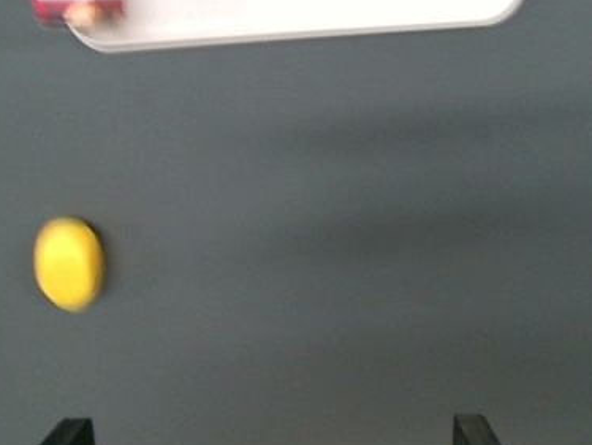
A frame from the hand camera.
How far into the scene is the point at (538, 26), counting from the camera? Report lengths in mm. Number only. 499
Need depth of the point at (508, 22) from the camera. Report lengths in mm. Number only. 501
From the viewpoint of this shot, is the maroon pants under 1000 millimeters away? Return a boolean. Not visible
